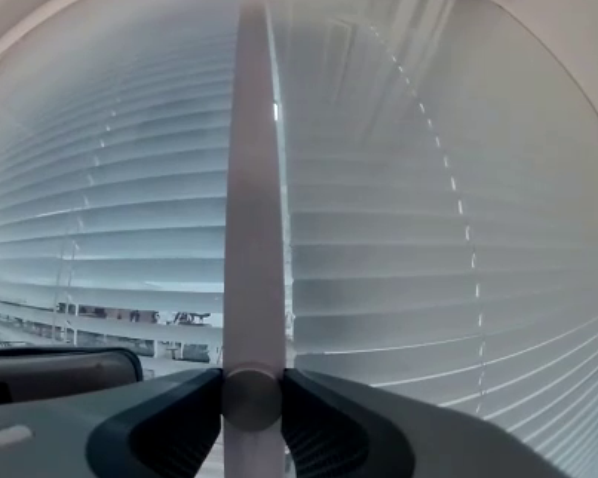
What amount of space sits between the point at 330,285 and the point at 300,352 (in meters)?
0.05

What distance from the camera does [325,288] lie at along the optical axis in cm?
14.9

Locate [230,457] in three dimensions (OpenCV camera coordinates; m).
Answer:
(-0.025, 0.097, 0.070)

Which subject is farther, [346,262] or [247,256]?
[346,262]

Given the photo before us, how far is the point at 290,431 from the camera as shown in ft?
0.25

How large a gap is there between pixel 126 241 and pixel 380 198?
0.20 meters

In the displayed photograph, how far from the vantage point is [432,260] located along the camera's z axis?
6.55 inches

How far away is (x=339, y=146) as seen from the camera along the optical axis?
0.605 ft

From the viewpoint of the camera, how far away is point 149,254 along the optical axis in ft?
0.47

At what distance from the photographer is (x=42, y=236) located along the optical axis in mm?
130

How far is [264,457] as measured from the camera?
0.236 feet

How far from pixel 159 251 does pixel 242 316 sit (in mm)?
96

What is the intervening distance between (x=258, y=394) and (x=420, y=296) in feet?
0.43

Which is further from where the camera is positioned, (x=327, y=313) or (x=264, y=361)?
(x=327, y=313)

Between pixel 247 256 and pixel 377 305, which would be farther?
pixel 377 305

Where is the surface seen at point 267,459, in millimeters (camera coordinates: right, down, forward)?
(-9, 97, 72)

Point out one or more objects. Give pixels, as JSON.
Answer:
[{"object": "pale tilt wand", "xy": [253, 183]}]

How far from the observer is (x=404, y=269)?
161mm
